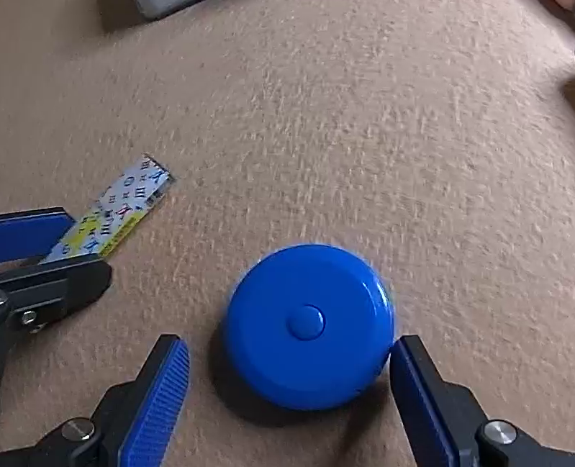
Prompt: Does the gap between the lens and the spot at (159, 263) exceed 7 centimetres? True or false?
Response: True

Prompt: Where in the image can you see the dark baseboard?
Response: The camera can't see the dark baseboard from here.

